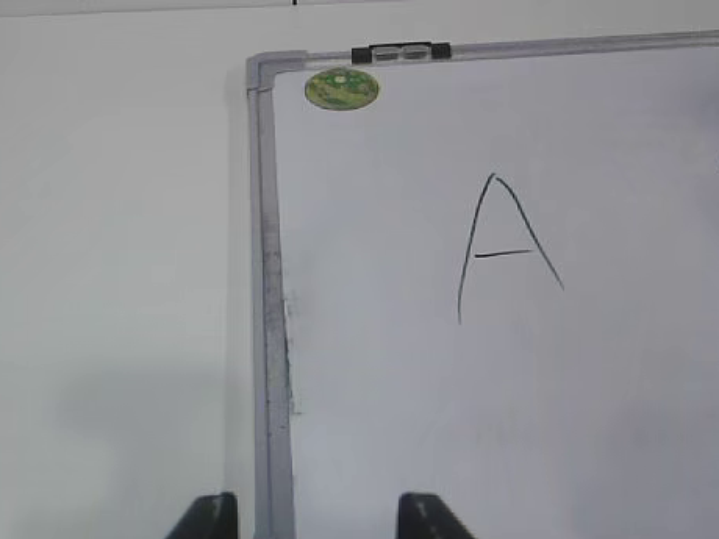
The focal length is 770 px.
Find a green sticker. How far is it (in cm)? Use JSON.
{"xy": [338, 89], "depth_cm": 57.0}
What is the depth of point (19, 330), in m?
0.43
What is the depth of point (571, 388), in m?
0.39
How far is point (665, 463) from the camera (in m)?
0.36
